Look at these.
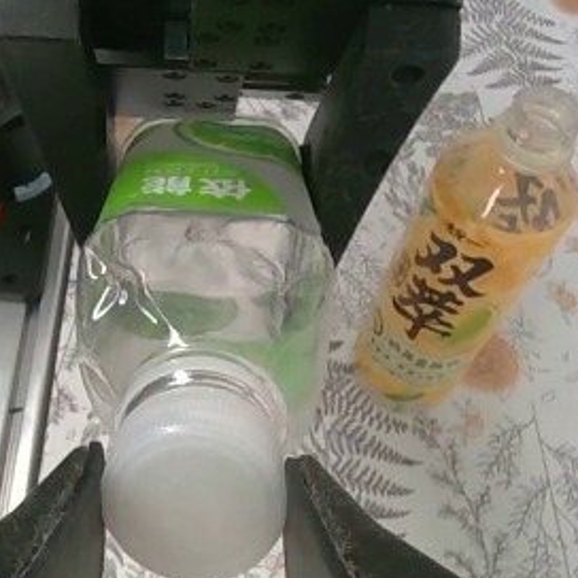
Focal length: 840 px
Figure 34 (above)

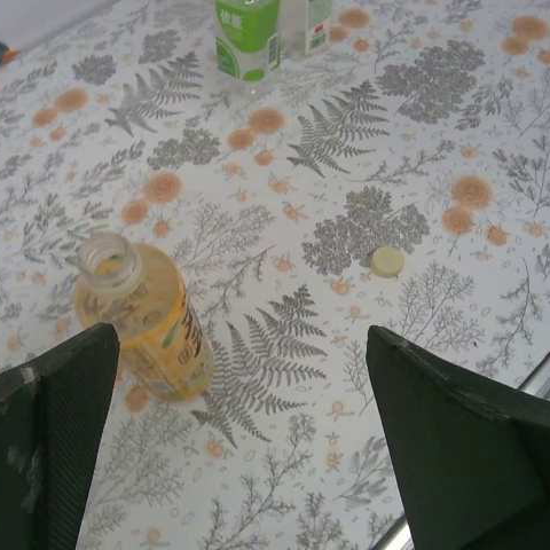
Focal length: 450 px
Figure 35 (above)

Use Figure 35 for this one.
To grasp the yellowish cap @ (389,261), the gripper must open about 3.3 cm.
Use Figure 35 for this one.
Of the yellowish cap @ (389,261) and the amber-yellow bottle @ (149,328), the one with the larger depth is the yellowish cap.
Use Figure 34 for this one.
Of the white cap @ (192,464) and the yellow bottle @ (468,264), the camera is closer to the white cap.
